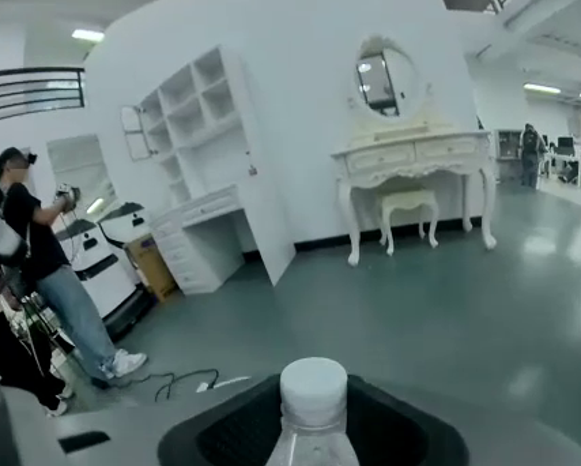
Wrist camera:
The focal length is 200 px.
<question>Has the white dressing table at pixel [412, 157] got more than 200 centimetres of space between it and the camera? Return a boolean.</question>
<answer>False</answer>
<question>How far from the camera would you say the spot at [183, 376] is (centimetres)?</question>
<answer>81.6 centimetres</answer>
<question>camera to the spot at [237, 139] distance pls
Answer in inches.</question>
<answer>67.6 inches</answer>
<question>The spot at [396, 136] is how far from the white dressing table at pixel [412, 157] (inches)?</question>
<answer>12.4 inches</answer>
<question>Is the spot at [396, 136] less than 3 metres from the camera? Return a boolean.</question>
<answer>True</answer>
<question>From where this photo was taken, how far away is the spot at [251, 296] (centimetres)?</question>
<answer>141.5 centimetres</answer>
